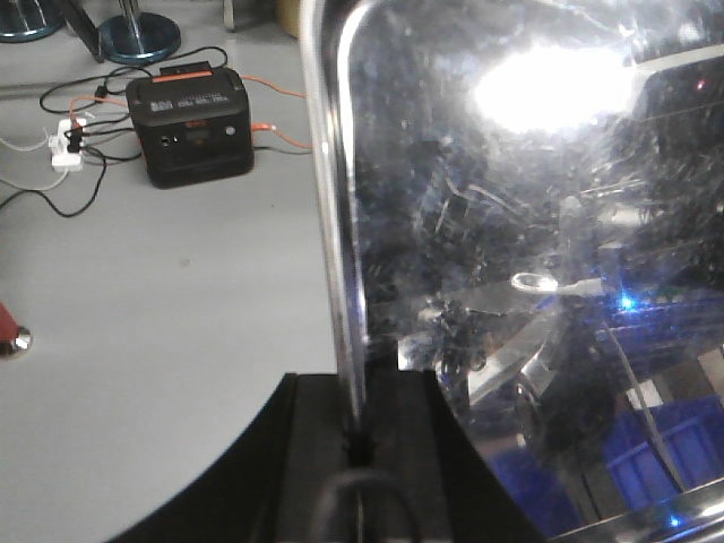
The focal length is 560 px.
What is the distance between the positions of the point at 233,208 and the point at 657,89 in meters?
1.17

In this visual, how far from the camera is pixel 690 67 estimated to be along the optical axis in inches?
6.08

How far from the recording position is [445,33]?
131 mm

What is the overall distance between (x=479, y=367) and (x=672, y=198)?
0.248ft

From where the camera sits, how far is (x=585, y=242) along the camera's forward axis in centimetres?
16.2

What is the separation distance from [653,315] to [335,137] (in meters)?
0.13

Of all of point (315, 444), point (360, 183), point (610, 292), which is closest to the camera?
point (315, 444)

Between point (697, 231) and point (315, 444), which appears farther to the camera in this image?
point (697, 231)

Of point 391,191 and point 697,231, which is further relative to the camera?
point 697,231

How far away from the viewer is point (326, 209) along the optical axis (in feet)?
0.34

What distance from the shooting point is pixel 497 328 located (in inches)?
6.52

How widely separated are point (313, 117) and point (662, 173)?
0.11 meters

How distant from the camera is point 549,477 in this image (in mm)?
208

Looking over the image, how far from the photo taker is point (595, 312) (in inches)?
6.84

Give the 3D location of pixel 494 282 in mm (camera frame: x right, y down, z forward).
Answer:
(42, 10, 159)

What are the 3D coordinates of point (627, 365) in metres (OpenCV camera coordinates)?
(0.094, 0.040, 0.189)

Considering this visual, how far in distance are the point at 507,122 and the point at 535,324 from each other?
6.6cm

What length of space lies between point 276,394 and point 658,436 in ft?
0.52

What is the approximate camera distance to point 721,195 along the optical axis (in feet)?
0.57

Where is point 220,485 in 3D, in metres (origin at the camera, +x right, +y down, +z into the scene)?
(-0.018, 0.033, 0.077)

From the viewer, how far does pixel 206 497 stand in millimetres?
75

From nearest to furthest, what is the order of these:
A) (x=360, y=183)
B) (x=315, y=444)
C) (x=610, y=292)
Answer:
(x=315, y=444), (x=360, y=183), (x=610, y=292)
